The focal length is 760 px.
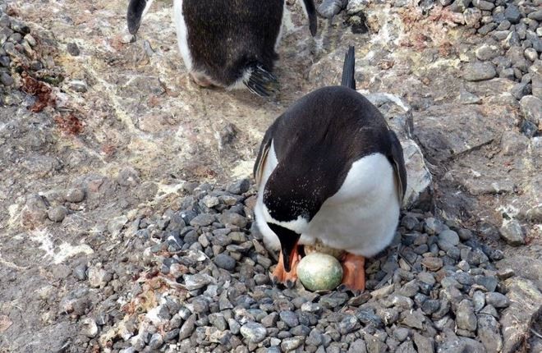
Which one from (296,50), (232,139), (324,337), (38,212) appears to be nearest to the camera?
(324,337)

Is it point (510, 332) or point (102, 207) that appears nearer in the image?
point (510, 332)

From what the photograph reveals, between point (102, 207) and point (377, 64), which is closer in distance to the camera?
point (102, 207)

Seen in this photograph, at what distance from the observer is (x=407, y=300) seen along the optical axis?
10.4 ft

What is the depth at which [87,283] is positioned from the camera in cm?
356

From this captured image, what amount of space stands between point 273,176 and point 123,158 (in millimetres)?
1800

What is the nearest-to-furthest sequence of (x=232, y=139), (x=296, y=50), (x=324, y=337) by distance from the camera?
(x=324, y=337), (x=232, y=139), (x=296, y=50)

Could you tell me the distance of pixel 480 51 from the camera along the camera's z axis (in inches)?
202

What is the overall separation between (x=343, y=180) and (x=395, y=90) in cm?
209

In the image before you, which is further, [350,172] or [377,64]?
[377,64]

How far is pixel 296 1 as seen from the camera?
601 centimetres

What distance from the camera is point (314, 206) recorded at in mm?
2982

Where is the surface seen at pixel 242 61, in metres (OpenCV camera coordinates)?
(-0.19, -0.79, 5.15)

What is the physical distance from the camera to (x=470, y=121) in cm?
471

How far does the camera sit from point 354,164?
3.22 m

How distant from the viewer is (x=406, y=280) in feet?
11.1

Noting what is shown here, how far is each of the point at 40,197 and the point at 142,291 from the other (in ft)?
3.67

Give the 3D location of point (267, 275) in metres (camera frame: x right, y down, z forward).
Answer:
(-0.02, 0.47, 3.57)

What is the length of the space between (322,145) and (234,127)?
174 centimetres

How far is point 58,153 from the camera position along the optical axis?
14.9 ft

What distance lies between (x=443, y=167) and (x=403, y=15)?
1.49 metres

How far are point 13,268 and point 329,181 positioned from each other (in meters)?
1.70

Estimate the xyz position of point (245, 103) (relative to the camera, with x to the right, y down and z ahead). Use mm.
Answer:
(-179, -503, 5238)
